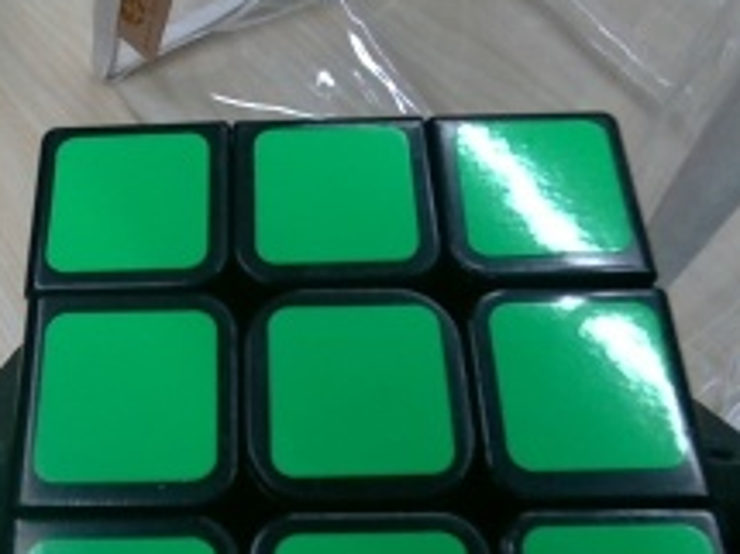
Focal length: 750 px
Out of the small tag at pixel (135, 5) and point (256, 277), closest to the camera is point (256, 277).
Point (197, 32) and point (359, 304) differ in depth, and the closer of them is point (359, 304).
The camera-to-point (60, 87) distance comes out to 291 mm.
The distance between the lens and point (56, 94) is 289 mm.
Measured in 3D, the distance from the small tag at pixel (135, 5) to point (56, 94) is 56 mm.
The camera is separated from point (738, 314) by 283 mm.
